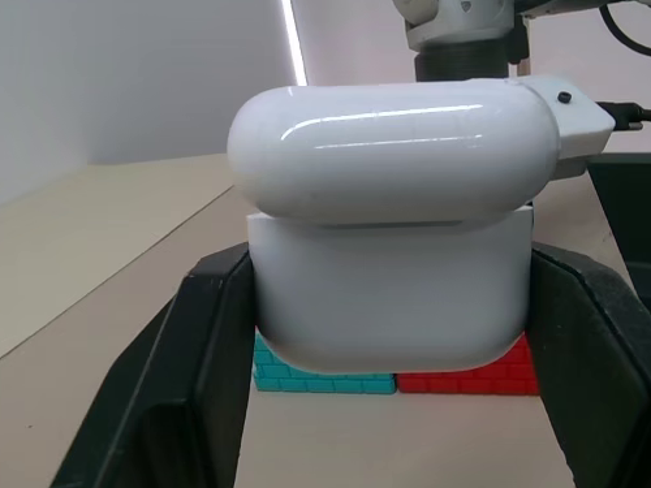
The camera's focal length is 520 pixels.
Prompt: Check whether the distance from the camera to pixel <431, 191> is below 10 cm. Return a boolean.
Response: true

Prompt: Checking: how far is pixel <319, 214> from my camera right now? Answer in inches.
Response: I'd estimate 3 in.

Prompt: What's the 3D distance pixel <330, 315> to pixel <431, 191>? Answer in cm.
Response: Just about 3 cm.

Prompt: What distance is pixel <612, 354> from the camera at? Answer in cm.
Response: That's 6 cm.

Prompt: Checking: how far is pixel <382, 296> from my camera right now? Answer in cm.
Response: That's 9 cm.

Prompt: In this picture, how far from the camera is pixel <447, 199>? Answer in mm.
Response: Depth: 73 mm.

